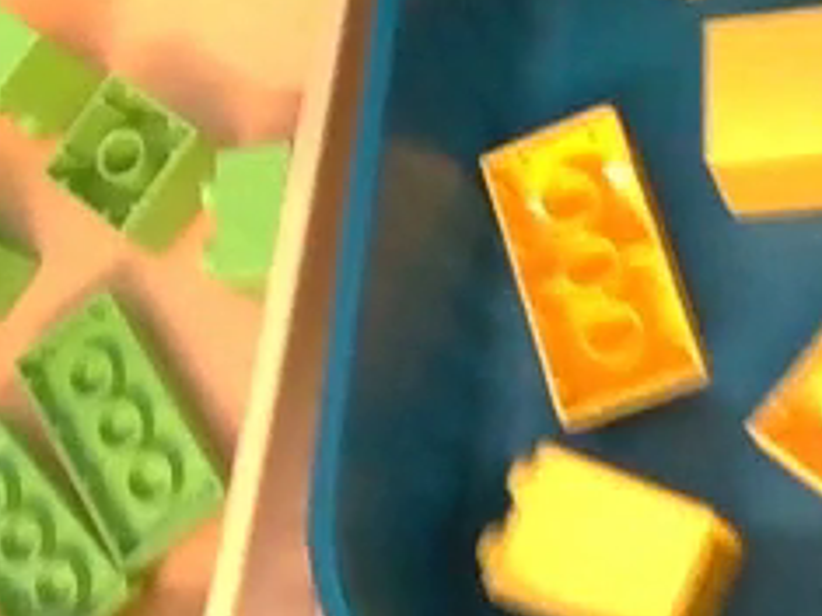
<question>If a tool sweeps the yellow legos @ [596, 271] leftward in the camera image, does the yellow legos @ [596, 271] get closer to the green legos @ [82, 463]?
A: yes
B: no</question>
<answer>A</answer>
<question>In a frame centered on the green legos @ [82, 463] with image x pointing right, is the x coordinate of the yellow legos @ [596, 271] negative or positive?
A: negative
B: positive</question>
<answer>B</answer>
